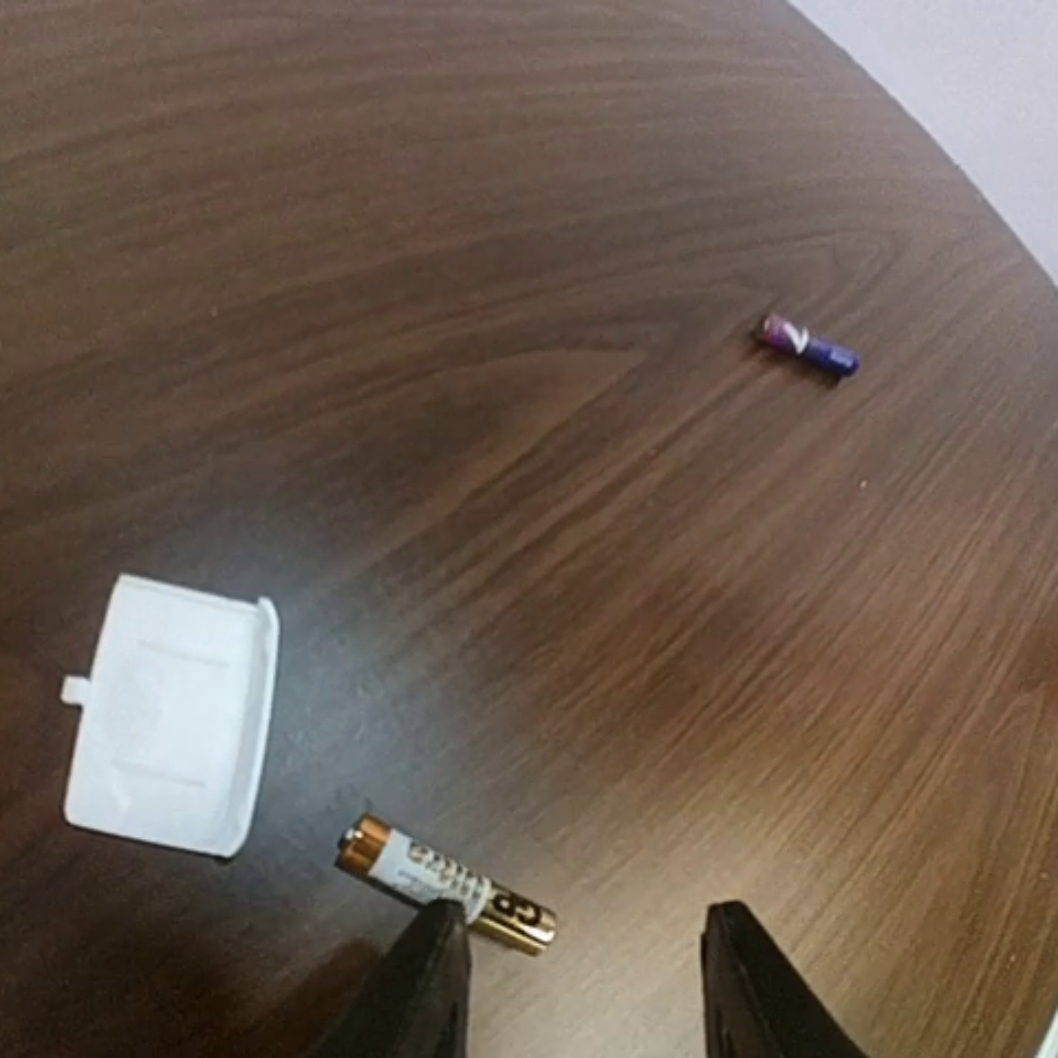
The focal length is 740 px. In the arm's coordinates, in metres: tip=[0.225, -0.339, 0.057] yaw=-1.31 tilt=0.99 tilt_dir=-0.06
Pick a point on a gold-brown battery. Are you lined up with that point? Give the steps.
Gold-brown battery: pixel (380, 854)
Going straight down, the gripper lands at: (494, 928)
Gap right in the picture ≈ -0.022 m
Gap up in the picture ≈ 0.012 m
Picture right, in the arm's axes = (cos(yaw), sin(yaw)) = (cos(-1.31), sin(-1.31)) = (0.258, -0.966)
Picture up, in the arm's axes = (-sin(yaw), cos(yaw)) = (0.966, 0.258)
Move = gap right × picture right + gap up × picture up = -0.022 × (0.258, -0.966) + 0.012 × (0.966, 0.258) = (0.006, 0.024) m
Goal = tip + move = (0.225, -0.339) + (0.006, 0.024) = (0.231, -0.315) m
Length of the move = √(0.006² + 0.024²) = 0.025 m
Lined up (within 0.02 m)? 0.025 ≥ 0.02, so no
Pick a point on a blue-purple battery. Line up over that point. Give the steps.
Blue-purple battery: pixel (776, 331)
Going straight down, the gripper lands at: (494, 928)
Gap right in the picture ≈ 0.091 m
Gap up in the picture ≈ 0.186 m
Picture right, in the arm's axes = (cos(yaw), sin(yaw)) = (cos(-1.31), sin(-1.31)) = (0.258, -0.966)
Picture up, in the arm's axes = (-sin(yaw), cos(yaw)) = (0.966, 0.258)
Move = gap right × picture right + gap up × picture up = 0.091 × (0.258, -0.966) + 0.186 × (0.966, 0.258) = (0.203, -0.040) m
Goal = tip + move = (0.225, -0.339) + (0.203, -0.040) = (0.428, -0.379) m
Length of the move = √(0.203² + (-0.040)²) = 0.207 m
Lined up before moving (within 0.02 m)? 0.207 ≥ 0.02, so no
